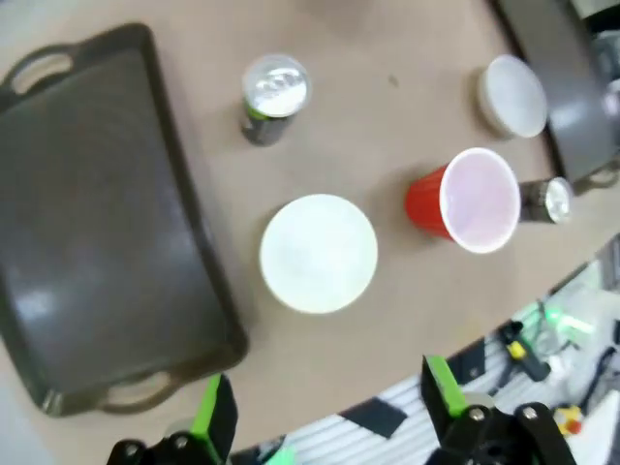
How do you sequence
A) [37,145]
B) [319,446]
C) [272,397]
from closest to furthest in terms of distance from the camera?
[37,145]
[272,397]
[319,446]

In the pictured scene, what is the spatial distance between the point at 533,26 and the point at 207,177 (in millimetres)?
582

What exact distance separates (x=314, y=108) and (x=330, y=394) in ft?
1.130

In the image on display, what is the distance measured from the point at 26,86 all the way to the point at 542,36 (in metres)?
0.759

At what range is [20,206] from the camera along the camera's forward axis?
0.895ft

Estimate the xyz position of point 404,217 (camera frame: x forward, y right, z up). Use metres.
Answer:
(0.428, 0.128, 0.028)

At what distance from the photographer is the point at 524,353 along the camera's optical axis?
2.168 feet

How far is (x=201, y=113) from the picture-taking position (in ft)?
1.112

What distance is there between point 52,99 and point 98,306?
0.731 feet

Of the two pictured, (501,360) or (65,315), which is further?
(501,360)

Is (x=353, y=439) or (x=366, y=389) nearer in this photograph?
(x=366, y=389)

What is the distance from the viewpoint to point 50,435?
29.6cm

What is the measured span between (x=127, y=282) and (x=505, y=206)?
1.291 ft

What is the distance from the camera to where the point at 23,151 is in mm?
274

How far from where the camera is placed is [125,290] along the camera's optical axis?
12.52 inches

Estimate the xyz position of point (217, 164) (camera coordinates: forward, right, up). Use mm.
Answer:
(348, -87, 78)

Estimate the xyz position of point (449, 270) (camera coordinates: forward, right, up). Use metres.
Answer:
(0.461, 0.206, -0.043)

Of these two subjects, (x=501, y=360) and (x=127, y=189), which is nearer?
(x=127, y=189)

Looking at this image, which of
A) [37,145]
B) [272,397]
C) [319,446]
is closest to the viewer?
[37,145]

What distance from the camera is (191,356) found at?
0.348 metres

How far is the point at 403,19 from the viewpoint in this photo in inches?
16.31

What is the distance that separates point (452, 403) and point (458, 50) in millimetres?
524

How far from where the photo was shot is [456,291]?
0.468m
